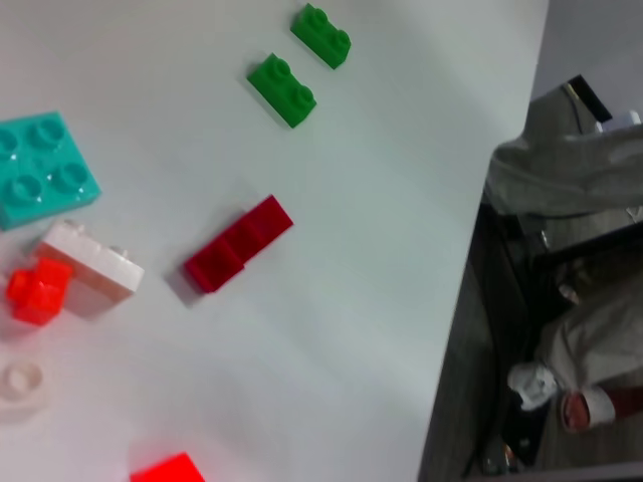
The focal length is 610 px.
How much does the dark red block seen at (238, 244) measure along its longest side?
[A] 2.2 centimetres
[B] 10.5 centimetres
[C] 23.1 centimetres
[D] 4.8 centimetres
[D] 4.8 centimetres
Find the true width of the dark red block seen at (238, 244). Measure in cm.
1.5 centimetres
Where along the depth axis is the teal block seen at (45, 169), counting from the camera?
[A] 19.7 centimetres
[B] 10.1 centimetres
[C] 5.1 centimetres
[A] 19.7 centimetres
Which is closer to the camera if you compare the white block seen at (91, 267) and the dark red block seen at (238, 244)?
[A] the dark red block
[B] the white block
[B] the white block
